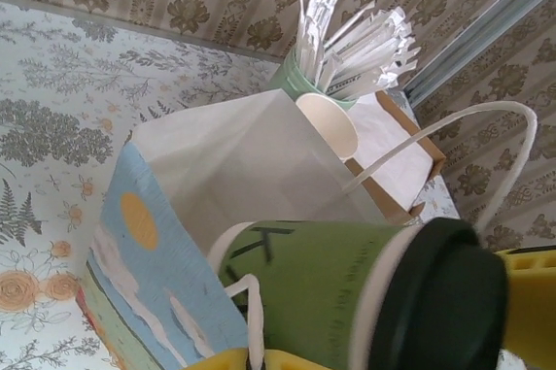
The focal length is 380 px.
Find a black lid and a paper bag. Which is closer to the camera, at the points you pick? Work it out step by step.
Black lid: pixel (437, 336), depth ~ 10.7 cm
Paper bag: pixel (243, 159), depth ~ 25.3 cm
Compare the depths: 10.7 < 25.3
Answer: black lid
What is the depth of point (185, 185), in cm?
24.5
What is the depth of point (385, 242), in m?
0.13
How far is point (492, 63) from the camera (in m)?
0.75
